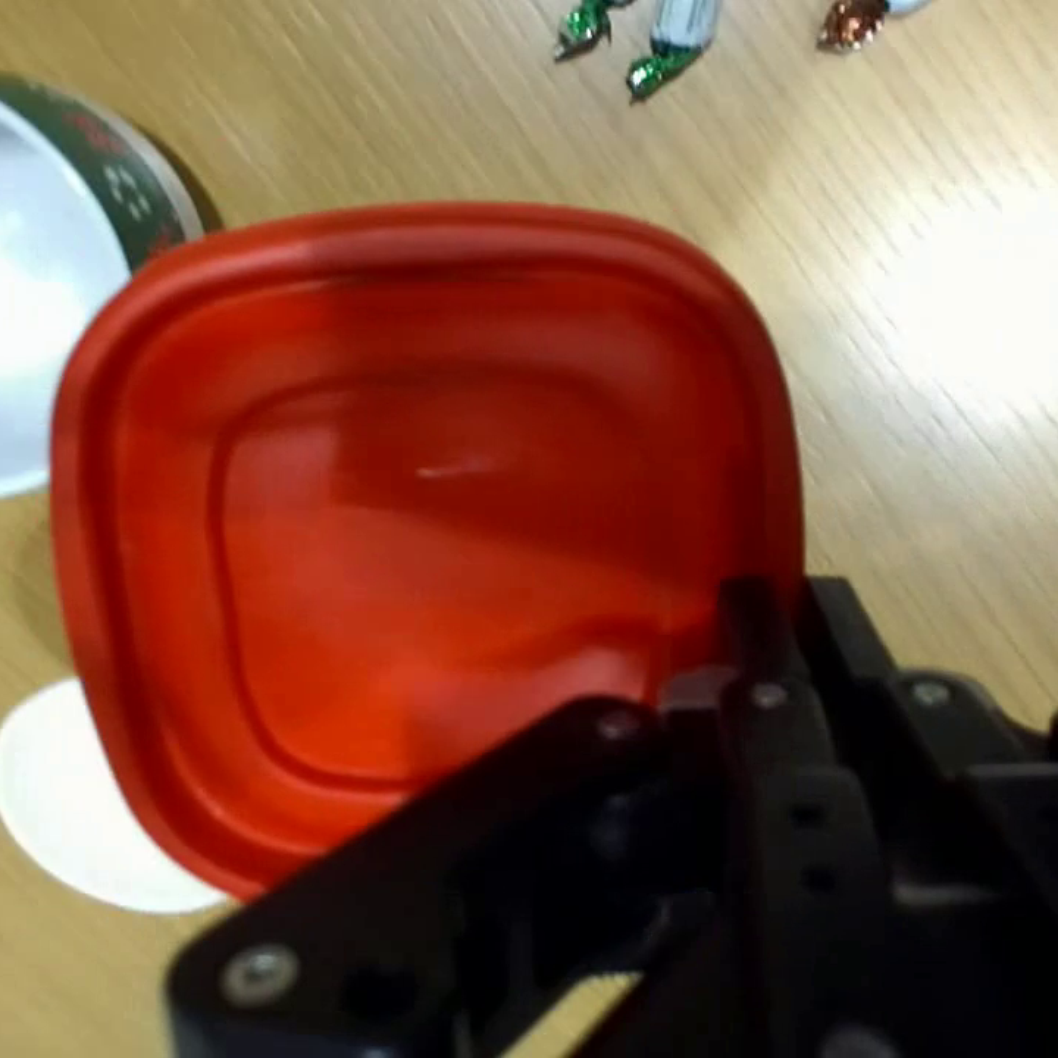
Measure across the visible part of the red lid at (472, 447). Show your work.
Physical span ≈ 12.4 cm
Endpoints: (71, 642), (753, 311)
Span in pixels = √((753 − 71)² + (642 − 311)²) = 758 px
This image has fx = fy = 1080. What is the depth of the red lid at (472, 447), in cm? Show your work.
Depth = focal length × physical span / span in pixels = 1080 × 12.4 / 758 = 17.7 cm
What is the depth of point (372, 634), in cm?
20.3
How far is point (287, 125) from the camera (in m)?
0.360
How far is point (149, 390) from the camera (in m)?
0.175
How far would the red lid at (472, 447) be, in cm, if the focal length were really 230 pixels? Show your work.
Depth = focal length × physical span / span in pixels = 230 × 12.4 / 758 = 3.8 cm
